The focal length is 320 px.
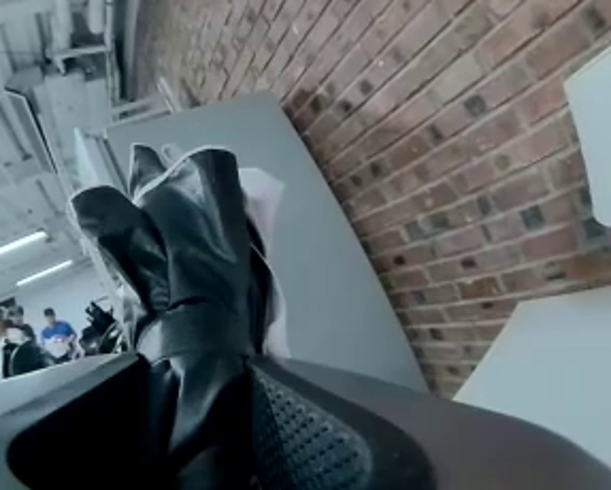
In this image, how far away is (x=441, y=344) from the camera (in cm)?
90.9

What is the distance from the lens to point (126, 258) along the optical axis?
9.6cm

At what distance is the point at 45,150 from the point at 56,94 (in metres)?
0.639

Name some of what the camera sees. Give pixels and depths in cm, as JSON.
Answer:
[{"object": "folded umbrella", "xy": [196, 248], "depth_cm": 10.3}]

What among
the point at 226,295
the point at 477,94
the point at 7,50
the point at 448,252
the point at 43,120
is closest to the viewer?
the point at 226,295

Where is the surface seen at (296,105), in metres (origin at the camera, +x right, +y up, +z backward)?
(-0.010, 0.401, -0.893)

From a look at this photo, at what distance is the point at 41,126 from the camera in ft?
5.175

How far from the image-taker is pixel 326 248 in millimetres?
808

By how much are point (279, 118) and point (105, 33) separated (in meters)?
1.246

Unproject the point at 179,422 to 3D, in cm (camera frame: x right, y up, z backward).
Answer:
(-3.3, -5.3, -8.4)

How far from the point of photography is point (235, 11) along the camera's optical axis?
0.849 metres

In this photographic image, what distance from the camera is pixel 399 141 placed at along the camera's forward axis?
28.89 inches

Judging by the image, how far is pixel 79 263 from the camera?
283.0 cm

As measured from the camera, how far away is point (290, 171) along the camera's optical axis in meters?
0.802

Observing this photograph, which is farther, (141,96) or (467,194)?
(141,96)

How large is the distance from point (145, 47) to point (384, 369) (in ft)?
5.923

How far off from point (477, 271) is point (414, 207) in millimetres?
203

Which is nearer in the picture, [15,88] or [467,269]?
[467,269]
